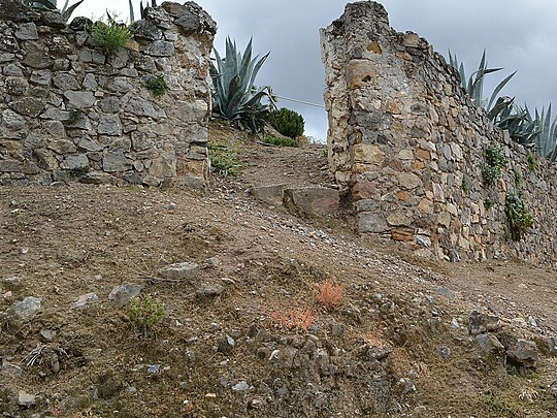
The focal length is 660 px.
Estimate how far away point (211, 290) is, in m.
4.70
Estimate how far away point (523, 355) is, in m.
4.95
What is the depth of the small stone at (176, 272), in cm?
487.1
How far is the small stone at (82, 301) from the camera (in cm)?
449.2
